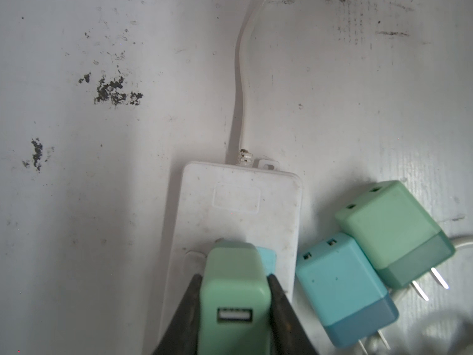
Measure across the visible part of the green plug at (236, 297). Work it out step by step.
Real span ≈ 2.5 cm
Edge pixels: (199, 297), (271, 297)
Apparent span = 271 - 199 = 72 px
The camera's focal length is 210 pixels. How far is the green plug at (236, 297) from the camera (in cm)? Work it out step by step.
Distance from the camera = focal length * real span / apparent span = 210 * 2.5 / 72 = 7.3 cm
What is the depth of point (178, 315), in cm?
6.9
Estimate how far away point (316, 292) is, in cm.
12.1
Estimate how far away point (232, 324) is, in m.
0.072
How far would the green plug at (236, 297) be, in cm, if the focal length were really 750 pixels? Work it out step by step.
Distance from the camera = focal length * real span / apparent span = 750 * 2.5 / 72 = 26.0 cm
